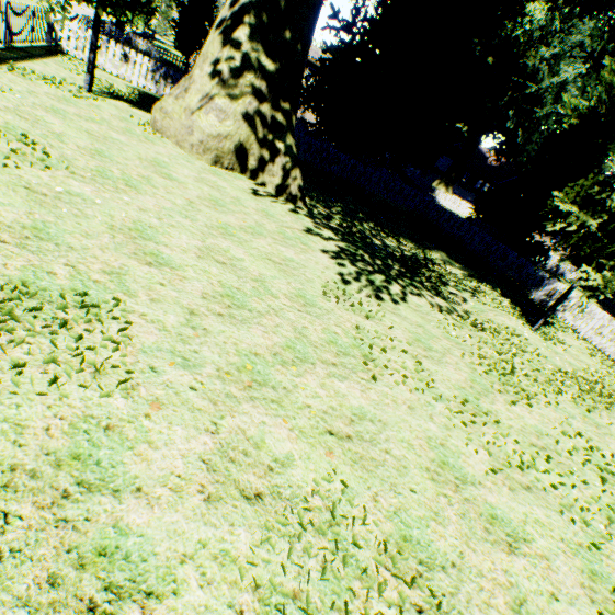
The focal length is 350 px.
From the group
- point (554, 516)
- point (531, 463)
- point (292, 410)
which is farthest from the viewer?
point (531, 463)

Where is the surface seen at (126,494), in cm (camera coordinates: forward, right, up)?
(261, -134, -138)

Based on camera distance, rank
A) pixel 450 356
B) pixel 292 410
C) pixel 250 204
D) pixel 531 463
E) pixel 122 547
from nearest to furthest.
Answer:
pixel 122 547 → pixel 292 410 → pixel 531 463 → pixel 450 356 → pixel 250 204

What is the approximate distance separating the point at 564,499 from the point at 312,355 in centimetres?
407

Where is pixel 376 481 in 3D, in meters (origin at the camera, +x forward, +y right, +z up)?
(3.77, 0.73, -1.84)

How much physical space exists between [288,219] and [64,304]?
22.7ft

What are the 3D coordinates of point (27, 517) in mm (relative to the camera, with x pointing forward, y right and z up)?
(2257, -1785, -1340)

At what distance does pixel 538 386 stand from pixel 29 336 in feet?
30.4

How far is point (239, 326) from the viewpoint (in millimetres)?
4859

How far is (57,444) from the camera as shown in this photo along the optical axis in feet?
8.75

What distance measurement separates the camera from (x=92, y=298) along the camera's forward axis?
4.02 meters

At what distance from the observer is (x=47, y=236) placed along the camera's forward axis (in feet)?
14.9

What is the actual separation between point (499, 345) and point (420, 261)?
560 centimetres

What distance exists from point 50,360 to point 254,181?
9.62m

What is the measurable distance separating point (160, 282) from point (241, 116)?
24.8 feet

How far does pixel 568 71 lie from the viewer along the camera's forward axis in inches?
1484

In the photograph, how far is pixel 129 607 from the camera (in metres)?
2.15

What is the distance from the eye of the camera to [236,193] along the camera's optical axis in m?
9.60

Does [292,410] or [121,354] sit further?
[292,410]

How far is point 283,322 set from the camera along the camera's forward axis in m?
5.42

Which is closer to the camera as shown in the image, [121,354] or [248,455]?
[248,455]

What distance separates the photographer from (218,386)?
383cm
